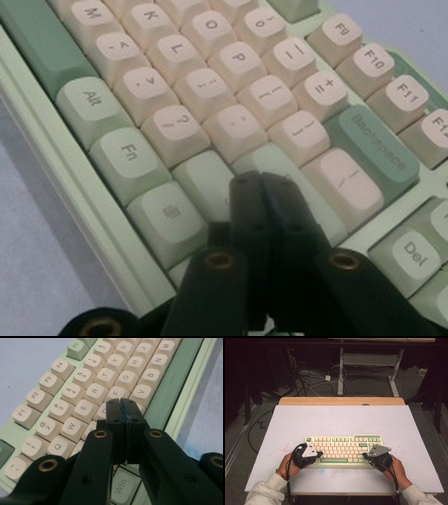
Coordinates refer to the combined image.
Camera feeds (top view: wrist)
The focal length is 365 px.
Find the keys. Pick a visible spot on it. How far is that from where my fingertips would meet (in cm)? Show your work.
Where the fingertips would meet: at (258, 215), depth: about 11.2 cm
Keys: at (211, 69), depth: about 13.3 cm
Forward = object depth - fingertip depth = 13.3 - 11.2 = 2.1 cm
Right of the fingertips: about -1.6 cm
Down from the fingertips: about -5.2 cm
Straight-line distance = sqrt(forward^2 + right^2 + down^2) = sqrt(2.1^2 + (-1.6)^2 + (-5.2)^2) = 5.8 cm
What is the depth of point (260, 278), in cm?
7.9
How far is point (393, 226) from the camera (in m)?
0.124
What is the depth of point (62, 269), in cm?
11.8
